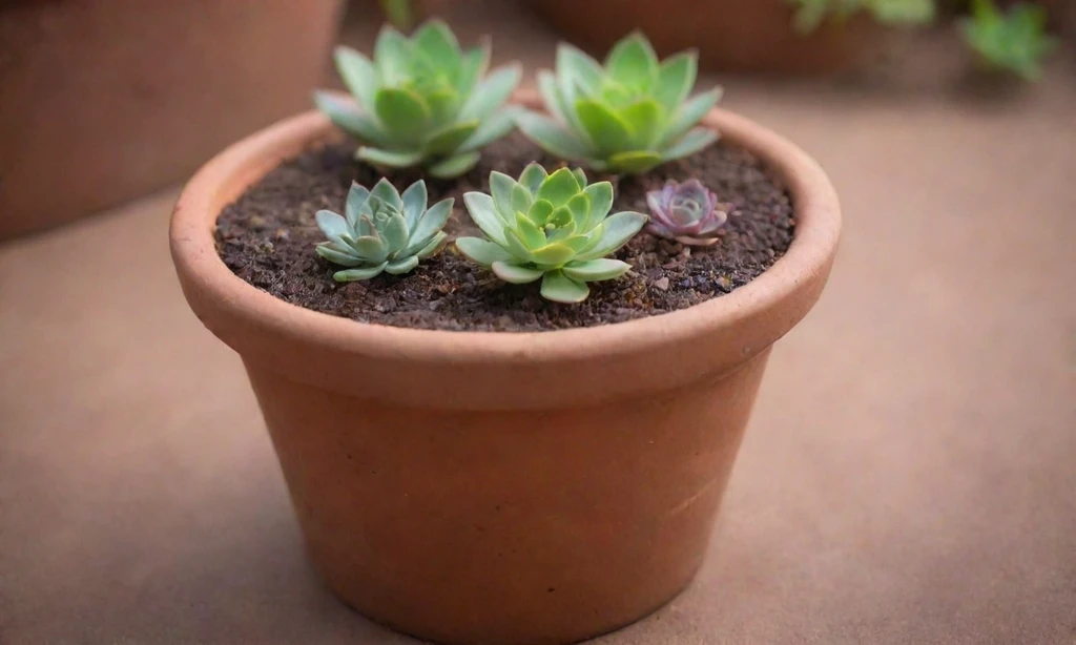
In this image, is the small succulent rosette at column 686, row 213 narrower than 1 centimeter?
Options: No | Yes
No
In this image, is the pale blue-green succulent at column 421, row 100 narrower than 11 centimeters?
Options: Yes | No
Yes
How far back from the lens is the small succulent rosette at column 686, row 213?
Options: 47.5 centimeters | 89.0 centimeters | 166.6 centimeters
47.5 centimeters
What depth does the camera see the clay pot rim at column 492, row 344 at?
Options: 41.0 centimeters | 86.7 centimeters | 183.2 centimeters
41.0 centimeters
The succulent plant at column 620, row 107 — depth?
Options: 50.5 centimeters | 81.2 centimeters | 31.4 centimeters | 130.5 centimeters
50.5 centimeters
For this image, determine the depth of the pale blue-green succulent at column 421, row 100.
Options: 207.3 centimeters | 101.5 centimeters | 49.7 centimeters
49.7 centimeters
